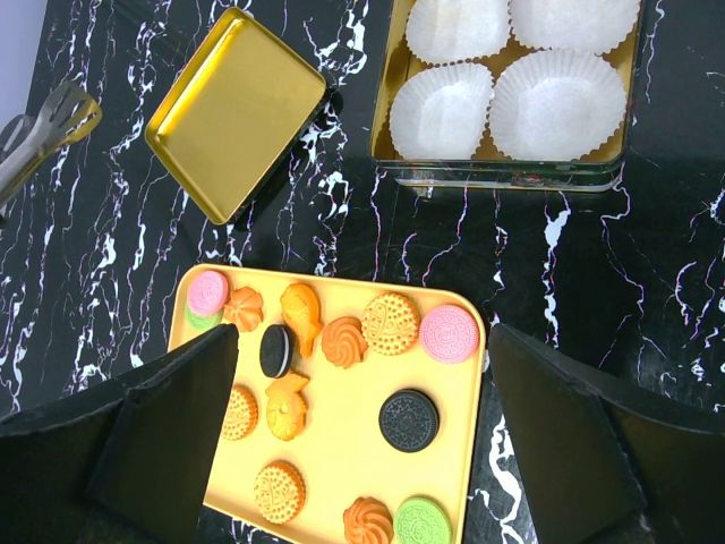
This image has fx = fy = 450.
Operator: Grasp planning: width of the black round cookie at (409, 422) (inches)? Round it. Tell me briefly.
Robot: Something like 2 in.
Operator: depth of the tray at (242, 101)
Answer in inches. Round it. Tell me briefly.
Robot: Around 18 in.
